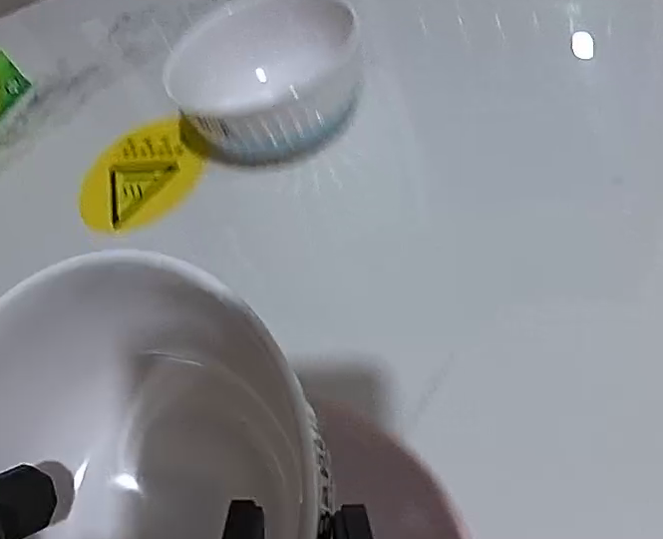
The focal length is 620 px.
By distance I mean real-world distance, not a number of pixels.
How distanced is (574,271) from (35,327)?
0.230 metres

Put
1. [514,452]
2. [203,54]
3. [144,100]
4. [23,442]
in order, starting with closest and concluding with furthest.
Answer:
1. [23,442]
2. [514,452]
3. [203,54]
4. [144,100]

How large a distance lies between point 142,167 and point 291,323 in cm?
17.4

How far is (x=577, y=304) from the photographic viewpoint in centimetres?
26.4

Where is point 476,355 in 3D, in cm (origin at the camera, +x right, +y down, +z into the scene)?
(6.4, 3.7, 26.3)

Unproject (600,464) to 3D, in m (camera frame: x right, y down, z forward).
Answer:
(0.111, 0.076, 0.223)

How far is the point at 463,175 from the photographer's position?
12.63 inches

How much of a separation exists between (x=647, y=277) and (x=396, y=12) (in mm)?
265

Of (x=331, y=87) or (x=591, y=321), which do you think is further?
(x=331, y=87)

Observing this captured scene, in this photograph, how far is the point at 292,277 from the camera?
311 mm

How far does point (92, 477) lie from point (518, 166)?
257 mm

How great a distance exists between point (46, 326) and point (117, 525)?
61mm

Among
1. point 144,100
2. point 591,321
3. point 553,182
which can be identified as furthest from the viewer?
point 144,100

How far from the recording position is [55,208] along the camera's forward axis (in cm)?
39.8

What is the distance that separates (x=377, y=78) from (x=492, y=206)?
0.129 meters

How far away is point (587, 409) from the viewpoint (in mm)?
237

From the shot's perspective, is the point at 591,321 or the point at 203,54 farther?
the point at 203,54

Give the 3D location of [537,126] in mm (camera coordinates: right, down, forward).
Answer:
(116, -83, 328)

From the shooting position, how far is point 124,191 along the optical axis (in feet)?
1.265

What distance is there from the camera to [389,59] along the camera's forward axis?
38.9cm

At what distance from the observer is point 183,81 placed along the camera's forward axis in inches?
13.63

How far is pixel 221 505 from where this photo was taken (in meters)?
0.152

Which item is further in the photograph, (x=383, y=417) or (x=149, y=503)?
(x=383, y=417)
